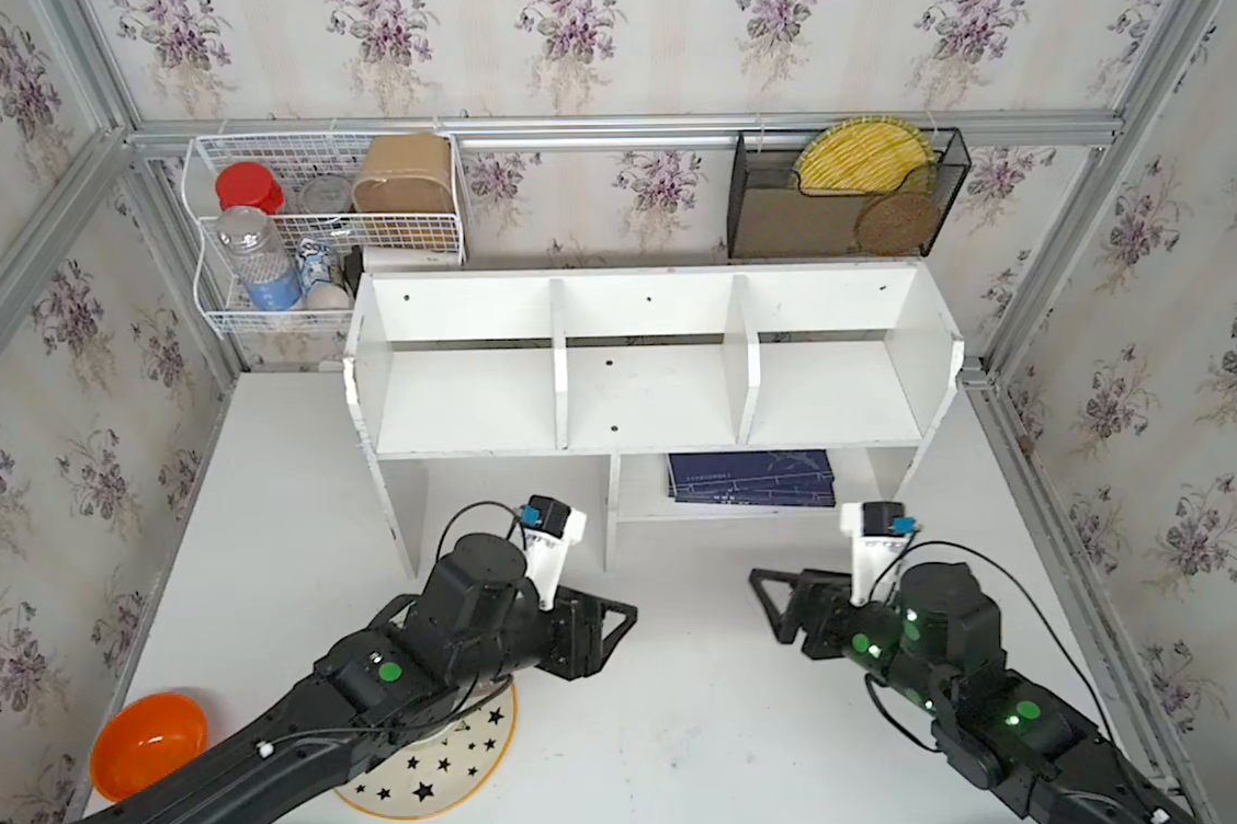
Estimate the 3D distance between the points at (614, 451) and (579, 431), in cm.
4.3
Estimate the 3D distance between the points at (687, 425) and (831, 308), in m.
0.204
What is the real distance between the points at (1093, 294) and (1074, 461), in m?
0.231
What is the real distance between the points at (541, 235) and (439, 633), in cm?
69.1
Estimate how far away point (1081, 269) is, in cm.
109.2
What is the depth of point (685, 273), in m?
0.816
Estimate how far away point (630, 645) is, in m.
0.940
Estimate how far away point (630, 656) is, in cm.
92.4
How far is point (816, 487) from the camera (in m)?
0.916
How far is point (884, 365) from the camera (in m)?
0.898
